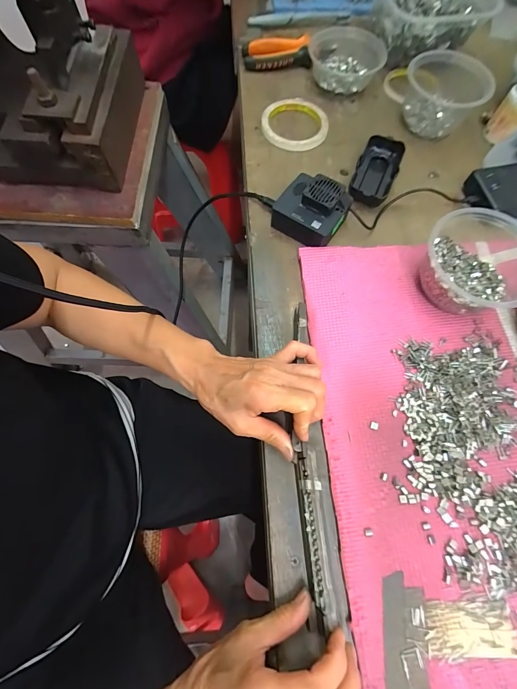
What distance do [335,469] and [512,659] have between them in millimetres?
193

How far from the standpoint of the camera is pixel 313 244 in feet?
1.257

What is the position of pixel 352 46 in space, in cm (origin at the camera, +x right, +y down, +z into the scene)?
(14.5, -46.1, 48.5)

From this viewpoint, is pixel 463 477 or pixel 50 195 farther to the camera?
pixel 50 195

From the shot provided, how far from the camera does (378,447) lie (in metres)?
0.307

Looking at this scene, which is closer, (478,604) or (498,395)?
(478,604)

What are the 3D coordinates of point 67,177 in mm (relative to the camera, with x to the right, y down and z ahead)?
(-267, -233, 438)

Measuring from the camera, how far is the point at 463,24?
1.512ft

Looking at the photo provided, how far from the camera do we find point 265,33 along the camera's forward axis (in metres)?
0.510

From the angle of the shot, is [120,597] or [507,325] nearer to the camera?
[507,325]

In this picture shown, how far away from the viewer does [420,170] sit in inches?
17.28

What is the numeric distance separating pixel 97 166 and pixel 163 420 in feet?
1.167

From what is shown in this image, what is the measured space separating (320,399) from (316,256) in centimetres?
18.6

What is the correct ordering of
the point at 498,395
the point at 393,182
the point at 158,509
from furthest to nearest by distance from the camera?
the point at 158,509, the point at 393,182, the point at 498,395

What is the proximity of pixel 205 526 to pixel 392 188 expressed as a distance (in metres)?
0.824

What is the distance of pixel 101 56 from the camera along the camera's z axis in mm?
424

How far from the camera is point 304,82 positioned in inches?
19.47

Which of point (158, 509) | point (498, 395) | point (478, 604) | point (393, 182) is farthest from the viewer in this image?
point (158, 509)

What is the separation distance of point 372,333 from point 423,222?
0.193 meters

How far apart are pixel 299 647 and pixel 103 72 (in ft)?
2.276

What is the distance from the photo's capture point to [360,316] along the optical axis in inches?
14.01

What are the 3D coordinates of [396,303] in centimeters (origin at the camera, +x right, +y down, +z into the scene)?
(16.0, -4.7, 36.2)

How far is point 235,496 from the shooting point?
18.15 inches
